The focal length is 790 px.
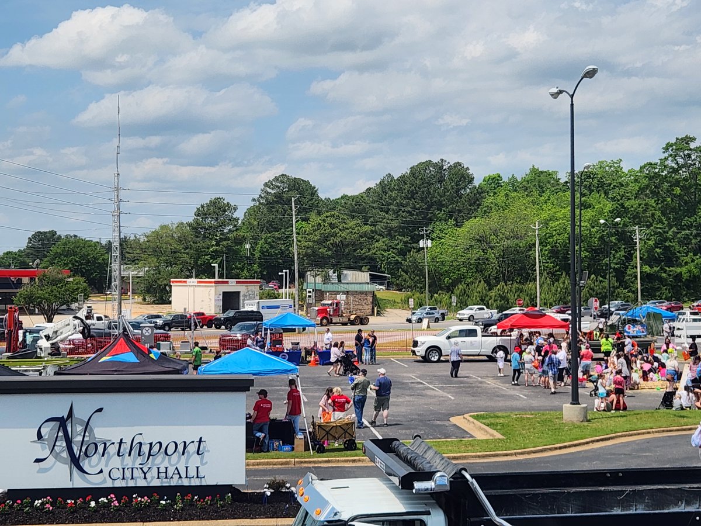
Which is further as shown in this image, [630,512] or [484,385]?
[484,385]

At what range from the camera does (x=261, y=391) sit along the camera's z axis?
16953 millimetres

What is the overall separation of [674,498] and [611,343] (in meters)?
31.4

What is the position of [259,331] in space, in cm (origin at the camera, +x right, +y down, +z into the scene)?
(-518, 388, 4519)

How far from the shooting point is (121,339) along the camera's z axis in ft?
75.7

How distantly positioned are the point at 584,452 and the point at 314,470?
6.17 m

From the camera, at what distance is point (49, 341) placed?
42.8 meters

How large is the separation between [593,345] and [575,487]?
33.1 metres

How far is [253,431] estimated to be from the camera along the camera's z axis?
56.4ft

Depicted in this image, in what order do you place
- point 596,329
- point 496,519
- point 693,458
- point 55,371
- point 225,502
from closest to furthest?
1. point 496,519
2. point 225,502
3. point 693,458
4. point 55,371
5. point 596,329

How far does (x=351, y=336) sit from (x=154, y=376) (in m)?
42.6

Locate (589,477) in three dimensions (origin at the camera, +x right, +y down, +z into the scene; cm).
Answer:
(215, 193, 714)

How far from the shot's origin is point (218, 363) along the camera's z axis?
18172 millimetres

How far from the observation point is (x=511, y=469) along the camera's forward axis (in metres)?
15.5

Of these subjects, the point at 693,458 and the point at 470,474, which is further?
the point at 693,458

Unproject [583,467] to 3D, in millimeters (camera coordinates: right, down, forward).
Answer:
(4642, 4061, 15758)

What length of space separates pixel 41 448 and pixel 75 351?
102 ft

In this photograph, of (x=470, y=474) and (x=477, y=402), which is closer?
(x=470, y=474)

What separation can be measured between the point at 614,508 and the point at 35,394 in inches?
335

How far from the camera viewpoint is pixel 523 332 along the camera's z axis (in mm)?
38562

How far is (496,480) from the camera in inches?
267

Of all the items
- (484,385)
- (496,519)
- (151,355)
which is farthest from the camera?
(484,385)

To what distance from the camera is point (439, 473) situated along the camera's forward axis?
5488 mm
